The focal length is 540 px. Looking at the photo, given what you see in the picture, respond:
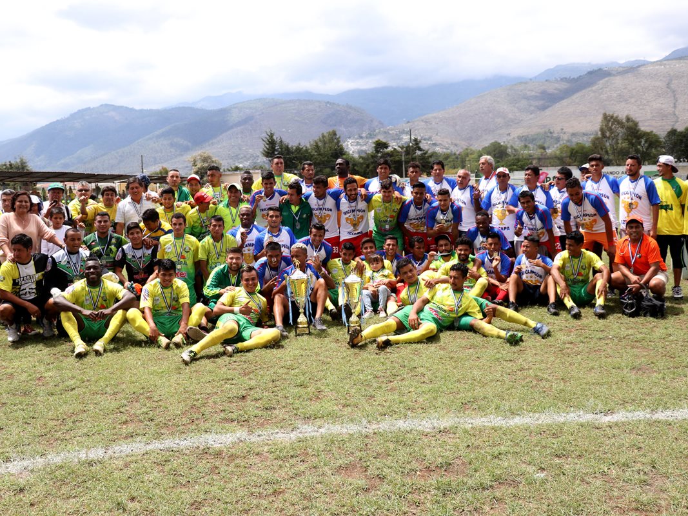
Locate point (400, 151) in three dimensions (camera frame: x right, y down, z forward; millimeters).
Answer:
(7366, -13906, 70474)

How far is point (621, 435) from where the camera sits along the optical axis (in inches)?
153

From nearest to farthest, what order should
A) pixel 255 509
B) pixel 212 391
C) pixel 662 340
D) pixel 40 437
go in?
pixel 255 509 → pixel 40 437 → pixel 212 391 → pixel 662 340

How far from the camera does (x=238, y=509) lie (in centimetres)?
319

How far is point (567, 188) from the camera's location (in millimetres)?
7931

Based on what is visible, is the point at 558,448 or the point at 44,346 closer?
the point at 558,448

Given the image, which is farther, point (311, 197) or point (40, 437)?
point (311, 197)

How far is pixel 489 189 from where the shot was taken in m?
9.13

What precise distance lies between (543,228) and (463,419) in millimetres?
4847

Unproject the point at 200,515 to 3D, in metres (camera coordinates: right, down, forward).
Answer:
(-0.83, 1.49, 3.14)

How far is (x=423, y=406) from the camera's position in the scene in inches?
179

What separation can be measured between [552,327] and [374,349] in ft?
7.88

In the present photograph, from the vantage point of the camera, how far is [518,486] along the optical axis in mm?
3293

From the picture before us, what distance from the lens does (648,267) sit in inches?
293

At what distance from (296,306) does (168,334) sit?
1709 mm

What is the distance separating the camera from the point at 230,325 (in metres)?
6.35

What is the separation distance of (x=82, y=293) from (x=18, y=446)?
315cm

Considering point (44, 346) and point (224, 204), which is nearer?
point (44, 346)

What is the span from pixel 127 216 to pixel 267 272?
2.88 m

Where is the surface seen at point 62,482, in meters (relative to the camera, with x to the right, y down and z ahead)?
(-1.84, 1.47, 3.54)

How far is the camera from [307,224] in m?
9.05

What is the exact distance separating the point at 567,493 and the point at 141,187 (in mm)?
7687

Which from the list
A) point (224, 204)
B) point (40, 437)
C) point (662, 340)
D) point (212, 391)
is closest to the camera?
point (40, 437)
